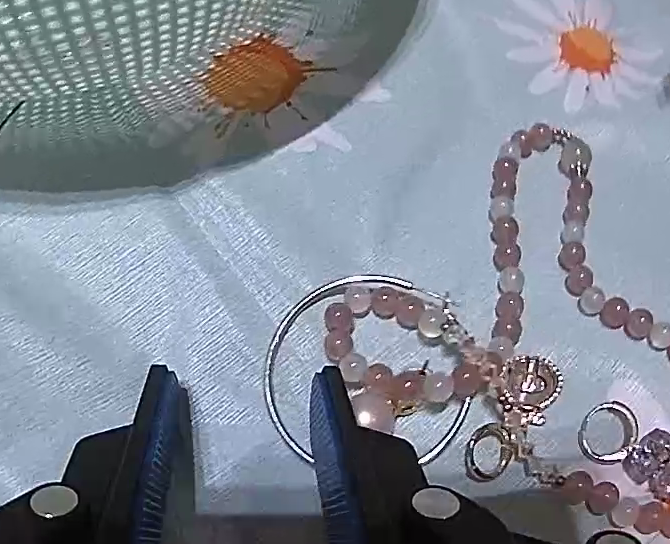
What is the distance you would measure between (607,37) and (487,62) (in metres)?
0.048

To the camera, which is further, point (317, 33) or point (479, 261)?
point (317, 33)

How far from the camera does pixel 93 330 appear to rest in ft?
0.392

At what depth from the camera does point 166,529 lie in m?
0.103

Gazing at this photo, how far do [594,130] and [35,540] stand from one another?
0.160 m

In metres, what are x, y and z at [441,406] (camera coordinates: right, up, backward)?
(0.022, -0.027, -0.122)

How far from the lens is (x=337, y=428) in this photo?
0.102 meters

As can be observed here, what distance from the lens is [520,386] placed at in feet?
0.409

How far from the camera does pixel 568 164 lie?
152 mm

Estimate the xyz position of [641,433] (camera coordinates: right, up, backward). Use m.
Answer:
(0.067, -0.035, -0.118)

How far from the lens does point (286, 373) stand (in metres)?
0.122

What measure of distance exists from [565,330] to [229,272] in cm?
7.5

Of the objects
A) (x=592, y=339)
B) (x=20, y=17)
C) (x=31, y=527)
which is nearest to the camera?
(x=31, y=527)

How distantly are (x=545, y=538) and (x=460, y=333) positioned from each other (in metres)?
0.047

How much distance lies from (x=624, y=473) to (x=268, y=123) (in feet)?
0.383

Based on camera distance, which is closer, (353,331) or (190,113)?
(353,331)

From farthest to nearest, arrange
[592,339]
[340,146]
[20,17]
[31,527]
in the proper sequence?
1. [340,146]
2. [592,339]
3. [20,17]
4. [31,527]

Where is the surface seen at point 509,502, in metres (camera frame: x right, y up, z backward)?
(0.035, -0.045, -0.112)

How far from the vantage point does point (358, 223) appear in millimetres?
141

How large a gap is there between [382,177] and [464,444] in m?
0.065

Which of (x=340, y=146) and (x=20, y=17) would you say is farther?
(x=340, y=146)

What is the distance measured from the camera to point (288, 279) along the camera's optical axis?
0.133 meters

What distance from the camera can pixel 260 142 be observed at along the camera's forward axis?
148mm
